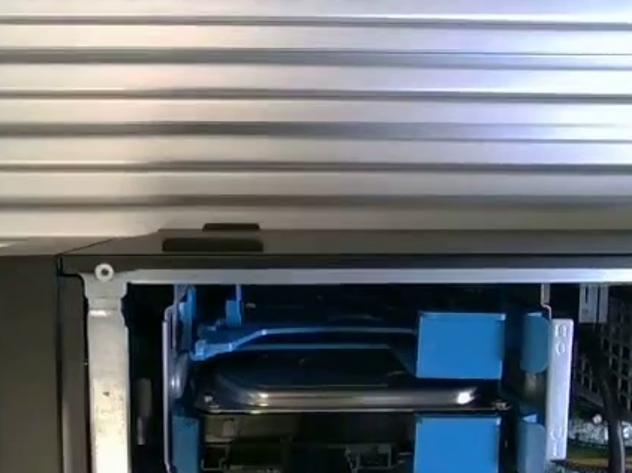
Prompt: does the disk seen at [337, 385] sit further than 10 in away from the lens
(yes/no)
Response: No.

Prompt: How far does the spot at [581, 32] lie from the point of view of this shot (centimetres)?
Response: 34.9 cm.

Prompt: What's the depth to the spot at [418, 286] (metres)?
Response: 0.208 m.

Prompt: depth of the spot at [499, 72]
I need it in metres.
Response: 0.345 m.

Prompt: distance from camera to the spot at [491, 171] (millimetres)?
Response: 347 mm.

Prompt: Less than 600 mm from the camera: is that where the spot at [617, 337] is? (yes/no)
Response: Yes.

